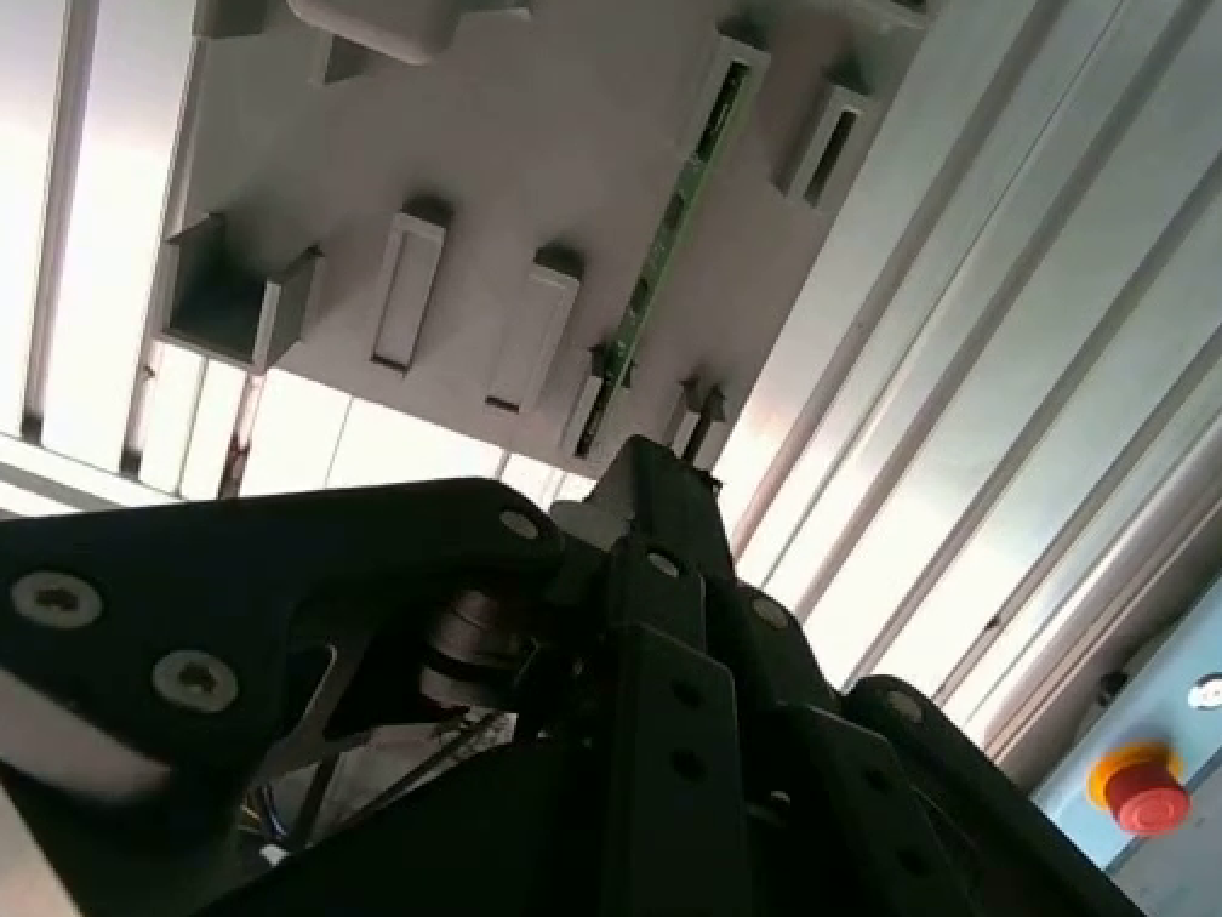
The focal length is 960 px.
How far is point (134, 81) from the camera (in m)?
0.312
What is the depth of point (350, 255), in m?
0.331
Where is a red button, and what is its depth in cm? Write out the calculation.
Location: (1148, 801)
Opposite edges: (1129, 767), (1165, 831)
Apparent span = sqrt((1165 - 1129)^2 + (831 - 767)^2) = 73 px
True span: about 2.9 cm
Distance from the camera = focal length * true span / apparent span = 960 * 2.9 / 73 = 38.1 cm
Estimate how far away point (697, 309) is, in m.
0.336
